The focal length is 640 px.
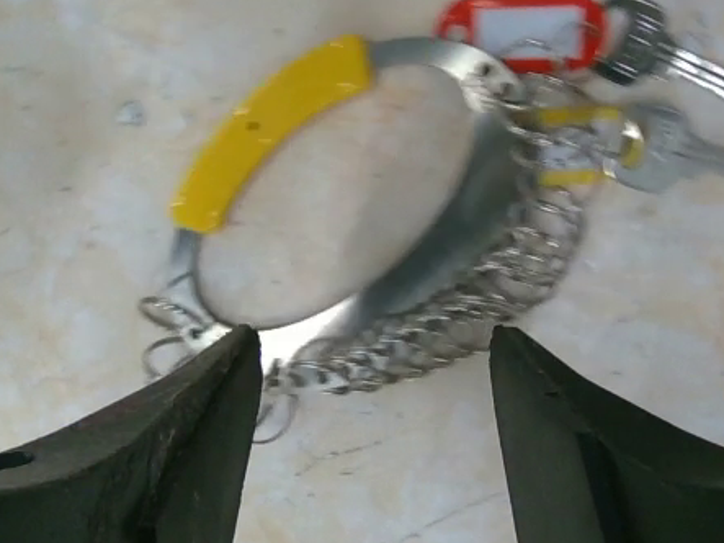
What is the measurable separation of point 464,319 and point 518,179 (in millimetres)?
47

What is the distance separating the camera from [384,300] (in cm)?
20.6

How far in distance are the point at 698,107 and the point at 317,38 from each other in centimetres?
11.5

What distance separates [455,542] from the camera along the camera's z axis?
8.68 inches

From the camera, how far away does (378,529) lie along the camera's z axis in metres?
0.224

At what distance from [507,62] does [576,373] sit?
0.357 ft

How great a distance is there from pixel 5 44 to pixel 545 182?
17.6cm

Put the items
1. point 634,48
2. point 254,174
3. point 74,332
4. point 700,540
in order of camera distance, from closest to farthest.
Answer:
point 700,540, point 634,48, point 254,174, point 74,332

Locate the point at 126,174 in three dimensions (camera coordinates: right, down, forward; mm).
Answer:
(-76, -32, 209)

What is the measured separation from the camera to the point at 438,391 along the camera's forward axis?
21.0 cm

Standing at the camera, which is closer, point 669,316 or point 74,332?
point 669,316

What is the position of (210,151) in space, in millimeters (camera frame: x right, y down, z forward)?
(-47, -37, 200)

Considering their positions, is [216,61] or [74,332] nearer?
[216,61]

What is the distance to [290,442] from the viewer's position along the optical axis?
22.1 centimetres

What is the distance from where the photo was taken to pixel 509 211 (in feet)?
0.636

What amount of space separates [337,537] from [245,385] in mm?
118

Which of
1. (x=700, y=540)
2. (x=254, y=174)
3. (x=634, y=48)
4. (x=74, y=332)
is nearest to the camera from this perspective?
(x=700, y=540)

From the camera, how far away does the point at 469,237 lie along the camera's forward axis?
197 millimetres

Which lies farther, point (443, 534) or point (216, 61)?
point (443, 534)

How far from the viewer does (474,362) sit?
0.206 metres

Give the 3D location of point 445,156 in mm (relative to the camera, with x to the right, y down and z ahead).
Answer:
(26, -35, 193)

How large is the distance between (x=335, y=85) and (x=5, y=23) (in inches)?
4.29

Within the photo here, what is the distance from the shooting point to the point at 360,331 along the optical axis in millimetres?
209
